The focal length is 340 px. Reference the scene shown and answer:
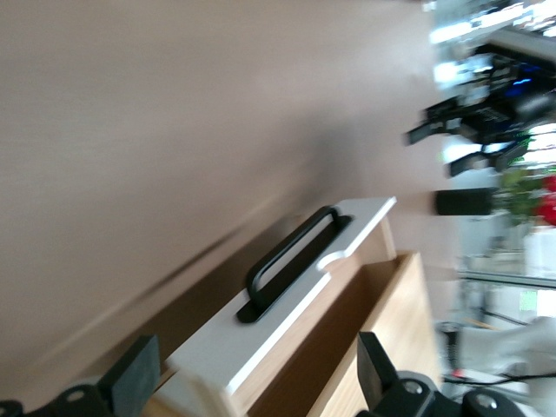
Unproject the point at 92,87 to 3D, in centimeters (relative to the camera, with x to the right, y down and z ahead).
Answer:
(-19.3, -12.8, 34.2)

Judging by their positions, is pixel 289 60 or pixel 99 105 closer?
pixel 99 105

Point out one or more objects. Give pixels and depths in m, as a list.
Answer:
- panel (287,305): 0.296 m

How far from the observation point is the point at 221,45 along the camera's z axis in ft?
1.56

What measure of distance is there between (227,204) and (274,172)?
4.56 inches

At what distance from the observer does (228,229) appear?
1.565ft

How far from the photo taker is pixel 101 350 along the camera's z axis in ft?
1.12

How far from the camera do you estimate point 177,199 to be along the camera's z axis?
0.42 m

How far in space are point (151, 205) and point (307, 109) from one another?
370mm

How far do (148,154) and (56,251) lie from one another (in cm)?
14.1

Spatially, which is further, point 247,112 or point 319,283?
point 247,112

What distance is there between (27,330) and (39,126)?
18.4 cm

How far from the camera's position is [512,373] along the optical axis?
2.646ft

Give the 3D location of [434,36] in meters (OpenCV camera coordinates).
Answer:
(0.611, -0.696, 1.324)

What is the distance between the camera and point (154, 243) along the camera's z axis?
391 millimetres

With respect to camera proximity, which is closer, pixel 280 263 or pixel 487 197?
pixel 280 263

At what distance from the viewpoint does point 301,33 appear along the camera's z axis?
0.63 metres

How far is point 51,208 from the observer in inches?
12.30
